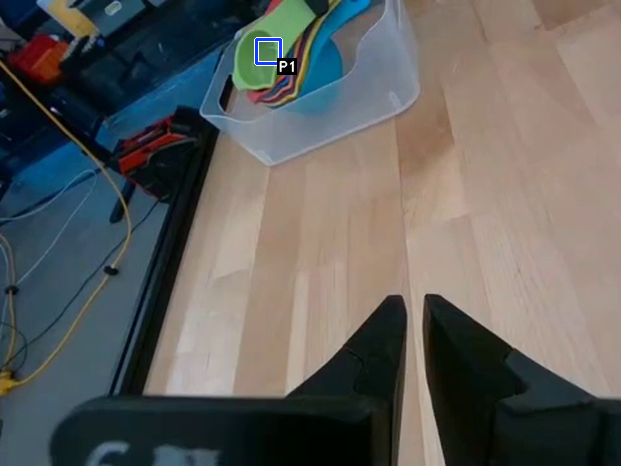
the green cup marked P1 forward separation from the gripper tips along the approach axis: 28.0 cm.
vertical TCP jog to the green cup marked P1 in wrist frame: 8.3 cm up.
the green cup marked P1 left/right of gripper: Left.
